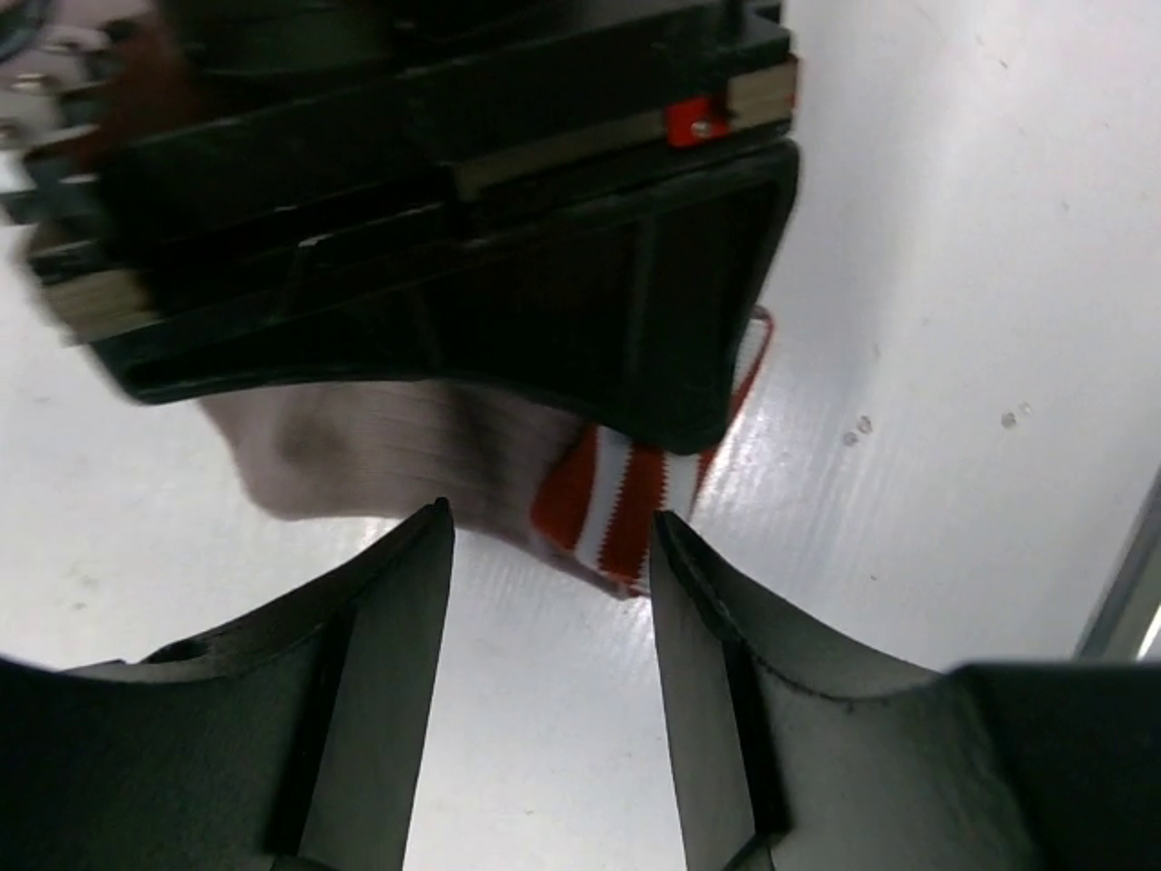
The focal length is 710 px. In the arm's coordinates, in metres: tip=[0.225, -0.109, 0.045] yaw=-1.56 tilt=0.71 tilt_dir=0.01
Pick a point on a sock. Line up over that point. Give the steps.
Sock: at (563, 489)
Spot straight below the gripper: (554, 494)
Offset right in the picture ≈ 0.003 m
Offset up in the picture ≈ 0.001 m
Picture right, in the arm's axes = (cos(yaw), sin(yaw)) = (cos(-1.56), sin(-1.56)) = (0.011, -1.000)
Picture up, in the arm's axes = (-sin(yaw), cos(yaw)) = (1.000, 0.011)
Move = offset right · picture right + offset up · picture up = 0.003 · (0.011, -1.000) + 0.001 · (1.000, 0.011) = (0.001, -0.003) m
Target = tip + move = (0.225, -0.109) + (0.001, -0.003) = (0.226, -0.112) m
Distance to move = √(0.001² + (-0.003)²) = 0.003 m
Lined up to begin with (within 0.02 m)? 0.003 < 0.02, so yes
